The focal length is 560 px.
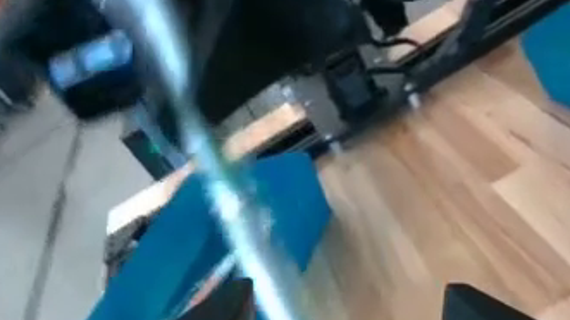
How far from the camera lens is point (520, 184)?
47.8cm

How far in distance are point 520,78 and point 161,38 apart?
0.507 m

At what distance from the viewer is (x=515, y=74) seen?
23.86 inches

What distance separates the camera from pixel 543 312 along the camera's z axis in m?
0.372

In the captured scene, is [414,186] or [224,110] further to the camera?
[414,186]

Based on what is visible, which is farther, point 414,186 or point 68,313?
point 68,313

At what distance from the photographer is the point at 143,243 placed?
0.604 metres

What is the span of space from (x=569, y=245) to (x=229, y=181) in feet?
1.093

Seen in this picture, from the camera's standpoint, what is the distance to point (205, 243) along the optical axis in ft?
2.161

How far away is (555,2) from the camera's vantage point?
656 mm

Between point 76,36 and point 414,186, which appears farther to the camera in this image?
point 414,186

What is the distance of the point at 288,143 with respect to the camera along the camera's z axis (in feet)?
2.403

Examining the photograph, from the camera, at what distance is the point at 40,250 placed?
313.2 cm

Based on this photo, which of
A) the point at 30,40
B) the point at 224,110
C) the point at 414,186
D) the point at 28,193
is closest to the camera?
the point at 224,110

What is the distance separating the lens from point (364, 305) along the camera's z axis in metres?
0.464

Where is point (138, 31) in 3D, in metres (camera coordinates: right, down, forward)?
(-0.050, -0.043, 0.197)

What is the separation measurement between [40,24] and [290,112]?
22.51 inches

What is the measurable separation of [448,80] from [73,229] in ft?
9.425

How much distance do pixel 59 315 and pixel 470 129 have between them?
7.807 feet

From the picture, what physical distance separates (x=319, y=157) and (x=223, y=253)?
16.8cm

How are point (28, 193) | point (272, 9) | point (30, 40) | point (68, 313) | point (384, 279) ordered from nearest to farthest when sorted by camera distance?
point (272, 9) → point (30, 40) → point (384, 279) → point (68, 313) → point (28, 193)

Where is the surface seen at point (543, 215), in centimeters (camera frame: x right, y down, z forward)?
(20.7, 4.5, 43.8)

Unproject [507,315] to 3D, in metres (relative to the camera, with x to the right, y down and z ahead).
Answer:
(0.036, 0.025, 0.086)
